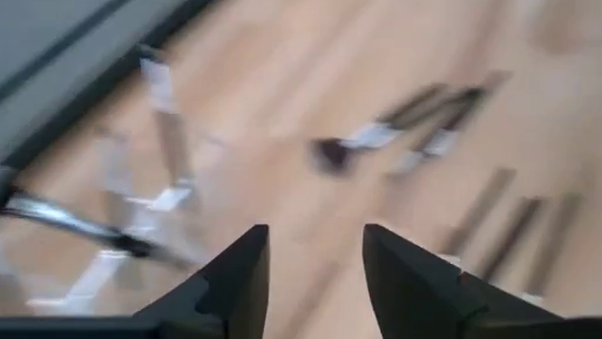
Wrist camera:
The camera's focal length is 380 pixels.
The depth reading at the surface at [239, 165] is 31.5 cm.
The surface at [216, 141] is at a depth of 32.4 cm.
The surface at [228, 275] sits 7.3 cm from the camera.
